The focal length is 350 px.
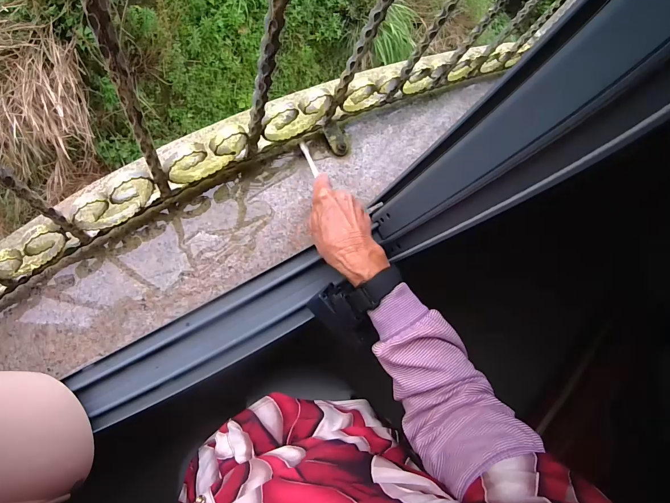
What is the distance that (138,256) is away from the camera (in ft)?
1.27

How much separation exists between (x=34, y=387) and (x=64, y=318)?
4.28 inches

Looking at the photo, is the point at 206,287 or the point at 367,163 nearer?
the point at 206,287

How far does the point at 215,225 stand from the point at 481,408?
0.37 meters

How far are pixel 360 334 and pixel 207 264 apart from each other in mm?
206

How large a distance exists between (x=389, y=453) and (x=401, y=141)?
1.487ft

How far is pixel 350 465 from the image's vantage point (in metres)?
0.23

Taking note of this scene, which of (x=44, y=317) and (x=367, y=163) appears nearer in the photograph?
(x=44, y=317)

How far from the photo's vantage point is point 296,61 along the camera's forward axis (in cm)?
370.7

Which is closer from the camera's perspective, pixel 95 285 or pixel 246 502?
pixel 246 502

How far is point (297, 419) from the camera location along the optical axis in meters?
0.35

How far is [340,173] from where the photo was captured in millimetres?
499

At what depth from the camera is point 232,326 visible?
37.6 centimetres

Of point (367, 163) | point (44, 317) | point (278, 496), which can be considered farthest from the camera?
point (367, 163)

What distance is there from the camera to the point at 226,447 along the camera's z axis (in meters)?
0.32

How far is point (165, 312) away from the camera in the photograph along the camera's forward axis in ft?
1.25

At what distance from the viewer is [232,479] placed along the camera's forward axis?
0.26 m

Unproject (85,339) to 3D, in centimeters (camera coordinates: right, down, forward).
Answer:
(-30.4, 11.0, 34.1)

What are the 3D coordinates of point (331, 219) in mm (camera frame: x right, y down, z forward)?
(-3, -33, 362)

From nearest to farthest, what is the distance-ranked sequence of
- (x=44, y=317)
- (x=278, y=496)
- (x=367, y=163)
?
1. (x=278, y=496)
2. (x=44, y=317)
3. (x=367, y=163)

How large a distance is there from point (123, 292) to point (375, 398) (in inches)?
14.30

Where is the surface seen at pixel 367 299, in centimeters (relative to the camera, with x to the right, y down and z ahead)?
(3.2, 4.6, 33.7)

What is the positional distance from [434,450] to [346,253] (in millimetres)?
206
